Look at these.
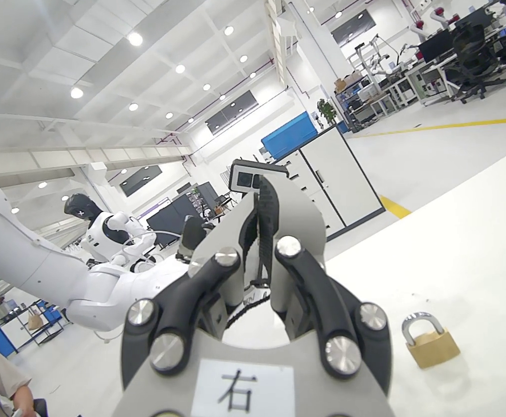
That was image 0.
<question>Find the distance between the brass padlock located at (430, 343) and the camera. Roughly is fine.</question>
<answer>237mm</answer>
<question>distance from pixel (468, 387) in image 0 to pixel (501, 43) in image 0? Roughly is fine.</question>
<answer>5306mm</answer>
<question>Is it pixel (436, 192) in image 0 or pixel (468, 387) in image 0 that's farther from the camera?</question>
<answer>Pixel (436, 192) in image 0</answer>
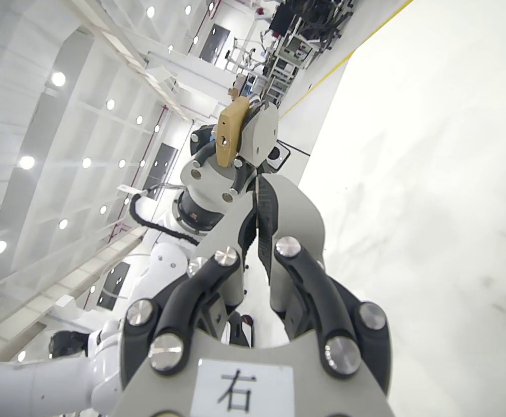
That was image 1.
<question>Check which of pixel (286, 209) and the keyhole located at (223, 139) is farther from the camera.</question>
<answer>The keyhole located at (223, 139)</answer>
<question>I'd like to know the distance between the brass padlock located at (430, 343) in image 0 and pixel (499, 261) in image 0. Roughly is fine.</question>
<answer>158mm</answer>
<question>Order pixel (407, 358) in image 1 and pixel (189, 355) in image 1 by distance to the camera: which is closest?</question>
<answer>Pixel (189, 355) in image 1</answer>
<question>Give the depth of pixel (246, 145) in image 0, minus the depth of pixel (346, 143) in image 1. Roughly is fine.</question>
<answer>5769mm</answer>
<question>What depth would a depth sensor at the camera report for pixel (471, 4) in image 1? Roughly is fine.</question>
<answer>223mm</answer>
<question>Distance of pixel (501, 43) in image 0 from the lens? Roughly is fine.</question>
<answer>3132mm</answer>
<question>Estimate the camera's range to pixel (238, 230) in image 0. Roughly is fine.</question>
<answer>102mm</answer>
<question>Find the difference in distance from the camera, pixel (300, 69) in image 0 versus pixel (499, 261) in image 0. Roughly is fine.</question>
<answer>5914mm</answer>
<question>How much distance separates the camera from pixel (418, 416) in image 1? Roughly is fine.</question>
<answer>159mm</answer>
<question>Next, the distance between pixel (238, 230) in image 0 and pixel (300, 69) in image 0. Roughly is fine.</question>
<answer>7311mm</answer>
